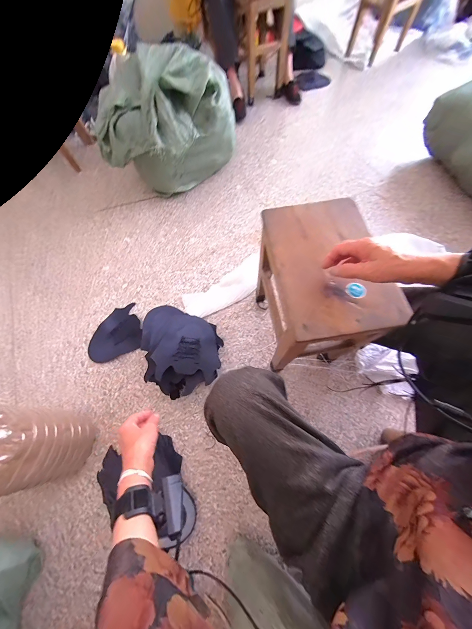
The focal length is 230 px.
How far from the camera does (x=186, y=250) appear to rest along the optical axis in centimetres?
101.4

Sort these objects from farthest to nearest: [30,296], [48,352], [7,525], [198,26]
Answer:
[198,26], [30,296], [48,352], [7,525]

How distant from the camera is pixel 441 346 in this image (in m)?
0.401

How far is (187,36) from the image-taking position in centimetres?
161.4

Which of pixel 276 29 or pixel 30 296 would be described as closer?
pixel 30 296

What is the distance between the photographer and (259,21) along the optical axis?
55.14 inches

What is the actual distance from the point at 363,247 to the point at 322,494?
36.1 centimetres

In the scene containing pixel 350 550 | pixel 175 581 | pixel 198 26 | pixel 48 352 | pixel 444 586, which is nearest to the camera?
pixel 444 586

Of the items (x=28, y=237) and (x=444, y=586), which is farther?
(x=28, y=237)

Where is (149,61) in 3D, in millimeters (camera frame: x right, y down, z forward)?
(-336, -987, 890)

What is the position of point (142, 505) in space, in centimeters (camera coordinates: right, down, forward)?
(-11.9, 24.4, 29.1)

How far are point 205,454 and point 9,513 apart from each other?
1.855 feet

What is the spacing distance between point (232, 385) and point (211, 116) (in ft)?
3.765

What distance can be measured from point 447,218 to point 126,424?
1418 mm

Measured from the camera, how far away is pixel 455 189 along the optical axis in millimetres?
1051

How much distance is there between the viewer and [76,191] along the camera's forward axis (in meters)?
1.181

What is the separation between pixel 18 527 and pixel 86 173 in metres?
1.504

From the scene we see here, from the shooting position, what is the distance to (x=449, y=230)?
981 millimetres

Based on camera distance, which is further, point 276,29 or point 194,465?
point 276,29

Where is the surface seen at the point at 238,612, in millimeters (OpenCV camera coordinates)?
(4, 582, 445)

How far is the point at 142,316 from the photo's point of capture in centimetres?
89.2

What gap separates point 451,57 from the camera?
1.602 meters

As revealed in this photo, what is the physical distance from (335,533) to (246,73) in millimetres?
2016
